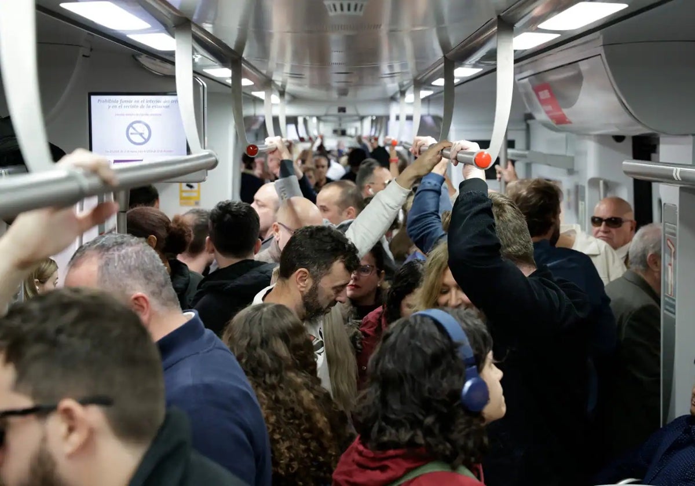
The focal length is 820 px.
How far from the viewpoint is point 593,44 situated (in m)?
3.87

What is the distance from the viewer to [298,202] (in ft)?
13.5

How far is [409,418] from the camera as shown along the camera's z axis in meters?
1.70

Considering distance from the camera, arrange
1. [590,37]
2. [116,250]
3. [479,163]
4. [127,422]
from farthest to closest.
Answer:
1. [590,37]
2. [479,163]
3. [116,250]
4. [127,422]

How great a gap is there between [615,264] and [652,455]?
2.46m

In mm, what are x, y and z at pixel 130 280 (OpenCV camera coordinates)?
(-532, 93, 2006)

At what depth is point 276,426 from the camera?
83.7 inches

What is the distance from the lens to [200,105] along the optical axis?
4266 mm

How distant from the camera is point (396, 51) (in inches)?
153

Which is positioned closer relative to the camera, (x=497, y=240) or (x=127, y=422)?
(x=127, y=422)

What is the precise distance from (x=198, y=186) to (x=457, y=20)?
16.1 ft

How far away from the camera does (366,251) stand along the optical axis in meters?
3.59

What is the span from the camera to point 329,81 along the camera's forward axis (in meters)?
5.97

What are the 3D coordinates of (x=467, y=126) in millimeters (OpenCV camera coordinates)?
(1385, -1345, 9453)

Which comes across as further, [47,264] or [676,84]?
[676,84]

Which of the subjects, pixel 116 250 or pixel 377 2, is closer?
pixel 116 250

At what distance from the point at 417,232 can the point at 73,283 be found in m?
1.77

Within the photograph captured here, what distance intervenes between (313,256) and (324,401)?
2.53 feet

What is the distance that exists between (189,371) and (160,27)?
161 centimetres

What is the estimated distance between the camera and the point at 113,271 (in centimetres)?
202

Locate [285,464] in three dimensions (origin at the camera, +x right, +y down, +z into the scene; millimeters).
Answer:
(-161, 573, 2115)

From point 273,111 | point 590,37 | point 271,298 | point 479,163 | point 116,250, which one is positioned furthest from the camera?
point 273,111

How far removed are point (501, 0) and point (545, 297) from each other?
92 centimetres
